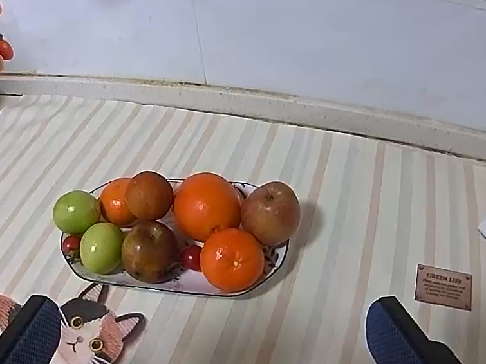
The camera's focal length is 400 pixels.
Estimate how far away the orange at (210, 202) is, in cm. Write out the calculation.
Physical span ≈ 7.2 cm
Edge pixels: (175, 219), (236, 190)
Apparent span = √((236 − 175)² + (219 − 190)²) = 68 px
Distance = focal length × physical span ÷ apparent span = 400 × 7.2 ÷ 68 = 42.4 cm
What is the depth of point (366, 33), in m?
0.453
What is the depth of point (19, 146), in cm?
64.5
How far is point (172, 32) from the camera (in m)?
0.559
